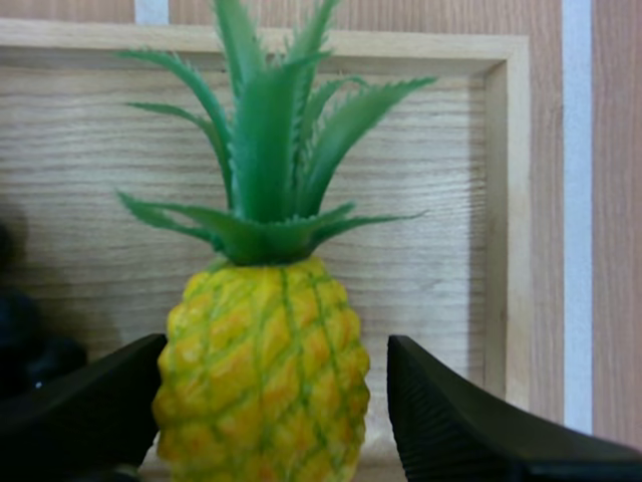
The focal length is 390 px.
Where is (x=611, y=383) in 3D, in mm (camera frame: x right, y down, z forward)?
(120, 57, 160)

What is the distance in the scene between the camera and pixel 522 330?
0.131 meters

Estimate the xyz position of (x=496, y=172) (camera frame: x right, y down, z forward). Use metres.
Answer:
(0.061, -0.026, 0.136)

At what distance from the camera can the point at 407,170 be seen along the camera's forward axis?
14.2cm

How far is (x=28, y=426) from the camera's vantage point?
6.1 centimetres

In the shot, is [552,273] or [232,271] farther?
[552,273]

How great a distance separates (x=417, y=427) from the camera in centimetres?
8.9

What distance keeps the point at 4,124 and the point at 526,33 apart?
0.640 ft

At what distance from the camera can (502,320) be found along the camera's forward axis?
0.442ft

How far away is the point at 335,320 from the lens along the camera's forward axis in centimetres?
8.9

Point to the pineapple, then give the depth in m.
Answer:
(261, 341), 0.078 m

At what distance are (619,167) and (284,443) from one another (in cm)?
16.7

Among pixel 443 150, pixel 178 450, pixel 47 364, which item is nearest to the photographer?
pixel 178 450

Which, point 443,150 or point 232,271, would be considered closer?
point 232,271

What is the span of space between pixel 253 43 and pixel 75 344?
0.367ft

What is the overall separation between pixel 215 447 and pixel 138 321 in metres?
0.076

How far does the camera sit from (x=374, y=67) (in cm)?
13.3

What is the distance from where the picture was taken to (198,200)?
5.42 inches
